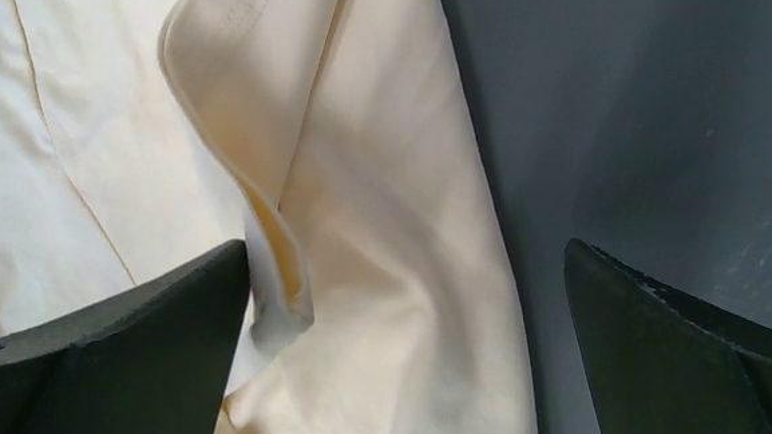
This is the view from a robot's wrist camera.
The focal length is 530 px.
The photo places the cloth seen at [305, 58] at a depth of 16.1 centimetres.
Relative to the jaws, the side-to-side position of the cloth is 3.1 centimetres left.
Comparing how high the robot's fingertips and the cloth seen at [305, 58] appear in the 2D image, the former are lower.
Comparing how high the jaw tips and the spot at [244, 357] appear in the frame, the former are higher.
